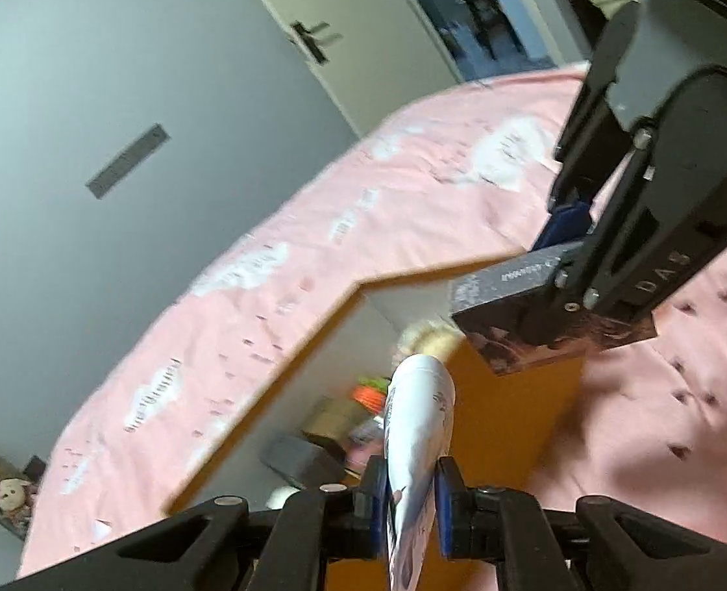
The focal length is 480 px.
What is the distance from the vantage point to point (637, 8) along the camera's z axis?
0.458 feet

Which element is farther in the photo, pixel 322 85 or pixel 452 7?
pixel 452 7

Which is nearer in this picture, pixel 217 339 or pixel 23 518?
pixel 217 339

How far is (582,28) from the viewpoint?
1874mm

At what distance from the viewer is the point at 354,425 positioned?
1.335 feet

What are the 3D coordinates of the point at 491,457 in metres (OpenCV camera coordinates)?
(0.078, 0.099, 0.279)

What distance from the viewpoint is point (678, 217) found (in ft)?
0.337

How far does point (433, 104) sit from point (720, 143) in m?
1.309

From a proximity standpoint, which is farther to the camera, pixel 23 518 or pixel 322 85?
pixel 322 85

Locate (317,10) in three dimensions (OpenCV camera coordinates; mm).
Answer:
(-269, -1464, 2166)

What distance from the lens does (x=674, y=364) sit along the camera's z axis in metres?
0.281

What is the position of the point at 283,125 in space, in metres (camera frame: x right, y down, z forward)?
(-0.402, -0.839, 2.261)

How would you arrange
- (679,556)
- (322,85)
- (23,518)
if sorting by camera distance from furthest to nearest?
(322,85) > (23,518) > (679,556)

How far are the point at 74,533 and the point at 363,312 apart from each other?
0.642 m

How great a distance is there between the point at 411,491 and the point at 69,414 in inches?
92.40

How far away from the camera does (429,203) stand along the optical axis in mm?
690

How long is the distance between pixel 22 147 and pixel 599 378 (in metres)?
2.358

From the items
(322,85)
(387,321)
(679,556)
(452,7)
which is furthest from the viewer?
(452,7)

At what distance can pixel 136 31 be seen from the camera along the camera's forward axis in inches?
73.79

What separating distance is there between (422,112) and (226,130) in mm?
1212

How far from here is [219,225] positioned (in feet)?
7.202

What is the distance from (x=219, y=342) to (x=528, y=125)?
628 millimetres

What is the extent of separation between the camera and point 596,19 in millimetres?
1848
